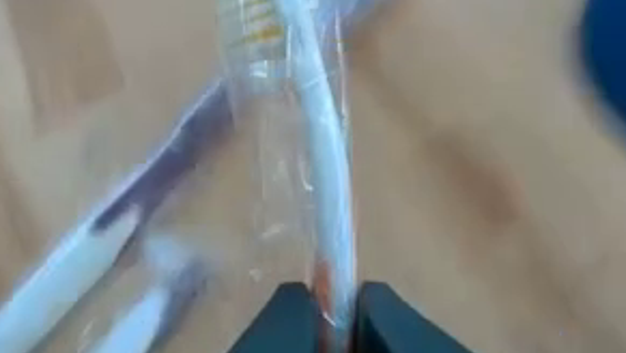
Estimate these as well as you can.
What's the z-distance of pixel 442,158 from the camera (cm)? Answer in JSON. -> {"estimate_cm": 18.7}
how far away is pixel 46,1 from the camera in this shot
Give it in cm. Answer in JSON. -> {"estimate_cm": 22.3}
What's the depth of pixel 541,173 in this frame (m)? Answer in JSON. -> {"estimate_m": 0.183}
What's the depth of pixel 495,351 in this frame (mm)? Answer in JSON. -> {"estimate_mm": 164}
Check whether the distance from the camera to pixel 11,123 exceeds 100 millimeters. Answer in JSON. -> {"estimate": true}
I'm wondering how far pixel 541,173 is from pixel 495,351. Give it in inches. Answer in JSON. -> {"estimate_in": 1.9}
